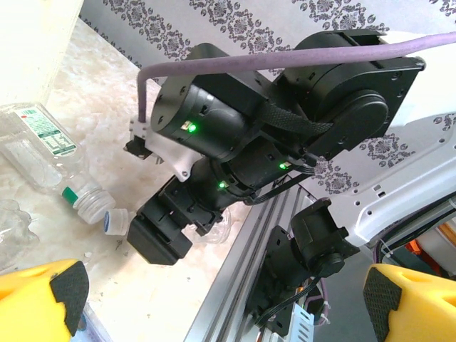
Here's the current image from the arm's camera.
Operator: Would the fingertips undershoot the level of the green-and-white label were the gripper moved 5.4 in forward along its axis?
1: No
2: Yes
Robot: 2
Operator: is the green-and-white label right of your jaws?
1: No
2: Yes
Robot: 1
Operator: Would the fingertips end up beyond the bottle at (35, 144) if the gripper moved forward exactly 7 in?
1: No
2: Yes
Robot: 1
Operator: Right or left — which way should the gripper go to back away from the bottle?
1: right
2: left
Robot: 1
